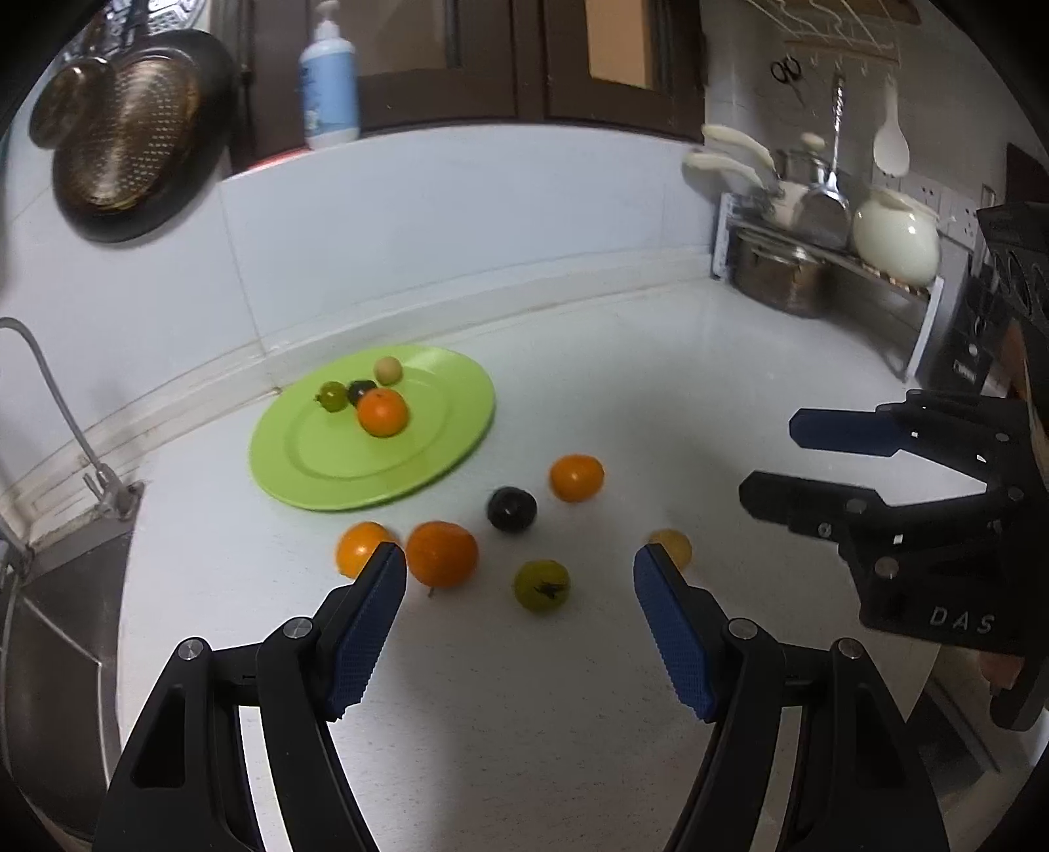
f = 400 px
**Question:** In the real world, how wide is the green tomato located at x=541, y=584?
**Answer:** 0.028 m.

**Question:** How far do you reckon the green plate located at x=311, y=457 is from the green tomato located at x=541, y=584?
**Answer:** 0.216 m.

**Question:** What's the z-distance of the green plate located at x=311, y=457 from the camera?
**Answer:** 0.296 m.

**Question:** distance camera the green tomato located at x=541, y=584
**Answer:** 0.190 m.

